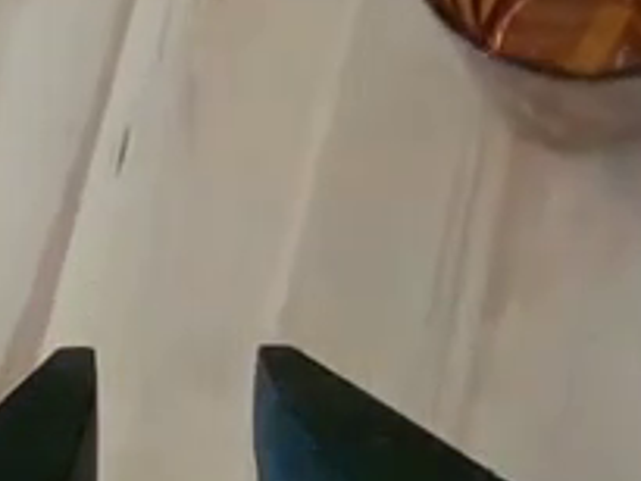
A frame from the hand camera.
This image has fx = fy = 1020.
I want to know how far the spot at [232, 257] is from the camera. Measure in cm. Format: JSON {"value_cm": 37.7}
How far off is the spot at [608, 357] from whoever took this picture? Measure in cm. Format: JSON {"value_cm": 34.8}
What's the depth of the spot at [7, 48] in this frame? Measure in cm. Format: JSON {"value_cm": 41.0}
depth from camera for the spot at [564, 157]
Measure in cm. Format: JSON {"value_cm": 36.1}
Quick sanity check: the spot at [136, 451] more than 19 cm out from the camera? Format: JSON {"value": true}
